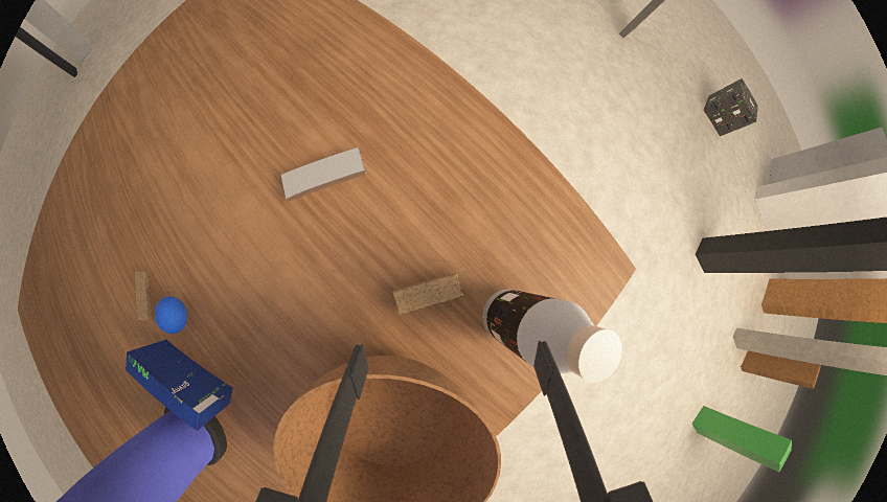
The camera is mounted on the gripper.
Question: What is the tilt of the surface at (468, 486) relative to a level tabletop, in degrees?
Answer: ~84 degrees

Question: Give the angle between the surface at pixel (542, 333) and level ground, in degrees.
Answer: ~67 degrees

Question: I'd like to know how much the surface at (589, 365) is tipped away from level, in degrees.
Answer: ~0 degrees

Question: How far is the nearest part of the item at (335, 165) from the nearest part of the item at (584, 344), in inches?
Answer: ~6.6in

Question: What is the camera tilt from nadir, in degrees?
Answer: ~8 degrees

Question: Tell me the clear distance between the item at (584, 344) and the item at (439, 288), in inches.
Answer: ~1.1in

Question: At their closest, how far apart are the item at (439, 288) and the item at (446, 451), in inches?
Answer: ~1.4in

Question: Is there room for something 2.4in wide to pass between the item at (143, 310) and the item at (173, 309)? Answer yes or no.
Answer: no

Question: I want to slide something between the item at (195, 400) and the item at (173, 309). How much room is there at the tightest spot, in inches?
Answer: ~1.0in

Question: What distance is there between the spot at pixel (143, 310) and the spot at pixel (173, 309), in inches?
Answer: ~3.3in

